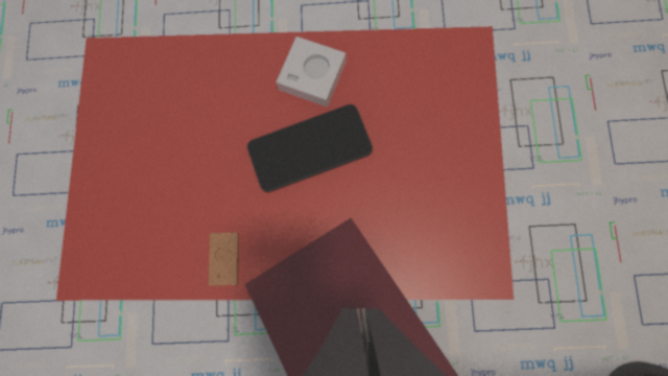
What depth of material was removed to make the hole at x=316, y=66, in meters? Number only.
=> 0.011
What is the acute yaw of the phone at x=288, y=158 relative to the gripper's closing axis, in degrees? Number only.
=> 21
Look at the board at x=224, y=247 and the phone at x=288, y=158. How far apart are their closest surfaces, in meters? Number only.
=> 0.058
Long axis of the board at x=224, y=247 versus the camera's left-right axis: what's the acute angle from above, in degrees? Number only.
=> 88
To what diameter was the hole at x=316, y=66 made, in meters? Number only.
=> 0.033
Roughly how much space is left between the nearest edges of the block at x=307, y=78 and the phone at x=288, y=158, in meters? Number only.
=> 0.008
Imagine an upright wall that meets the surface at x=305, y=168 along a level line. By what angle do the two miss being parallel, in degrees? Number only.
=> 90
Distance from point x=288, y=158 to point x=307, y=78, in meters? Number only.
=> 0.101
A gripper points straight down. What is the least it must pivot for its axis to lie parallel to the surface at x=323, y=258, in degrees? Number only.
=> 69
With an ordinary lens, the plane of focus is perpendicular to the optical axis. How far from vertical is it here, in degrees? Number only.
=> 77
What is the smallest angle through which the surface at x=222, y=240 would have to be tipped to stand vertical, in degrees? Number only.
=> 90
